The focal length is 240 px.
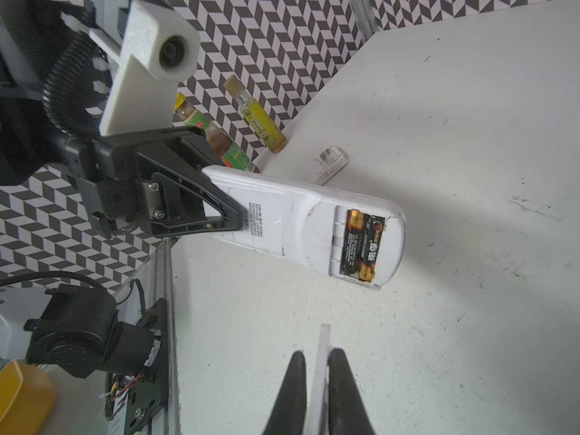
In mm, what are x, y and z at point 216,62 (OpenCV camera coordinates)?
(-161, -329, 579)

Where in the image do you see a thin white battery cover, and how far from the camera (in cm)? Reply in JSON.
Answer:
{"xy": [325, 334], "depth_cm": 8.9}

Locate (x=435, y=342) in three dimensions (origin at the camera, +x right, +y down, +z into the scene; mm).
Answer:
(116, 93, 181)

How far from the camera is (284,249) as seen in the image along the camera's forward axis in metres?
0.163

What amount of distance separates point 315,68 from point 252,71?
17.8 centimetres

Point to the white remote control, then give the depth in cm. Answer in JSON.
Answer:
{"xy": [300, 222], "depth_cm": 14.9}

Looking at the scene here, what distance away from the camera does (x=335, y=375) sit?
0.239 feet

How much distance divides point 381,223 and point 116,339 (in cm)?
45.0

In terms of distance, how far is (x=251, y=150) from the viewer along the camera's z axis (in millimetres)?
684

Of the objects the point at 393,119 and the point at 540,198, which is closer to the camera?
the point at 540,198

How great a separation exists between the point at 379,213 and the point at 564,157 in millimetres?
222

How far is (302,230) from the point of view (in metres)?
0.150

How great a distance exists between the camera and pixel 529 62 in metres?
0.300

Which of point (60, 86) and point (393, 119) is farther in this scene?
point (393, 119)

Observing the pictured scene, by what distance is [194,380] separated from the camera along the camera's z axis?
0.337 m

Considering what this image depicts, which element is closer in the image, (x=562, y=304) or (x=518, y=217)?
(x=562, y=304)

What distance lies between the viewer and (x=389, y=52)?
0.573 meters

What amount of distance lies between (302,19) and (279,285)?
61.9cm

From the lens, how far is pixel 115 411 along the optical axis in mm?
408
